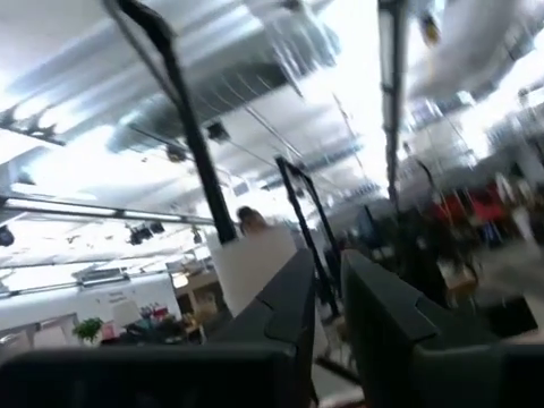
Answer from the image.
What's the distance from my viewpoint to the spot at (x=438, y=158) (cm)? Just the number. 453.9
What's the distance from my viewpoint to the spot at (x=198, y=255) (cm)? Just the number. 543.2
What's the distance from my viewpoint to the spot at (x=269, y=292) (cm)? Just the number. 7.6
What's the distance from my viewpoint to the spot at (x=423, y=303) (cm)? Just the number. 6.9
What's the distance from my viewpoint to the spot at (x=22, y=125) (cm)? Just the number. 278.0
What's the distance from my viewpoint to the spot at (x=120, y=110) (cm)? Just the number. 291.4
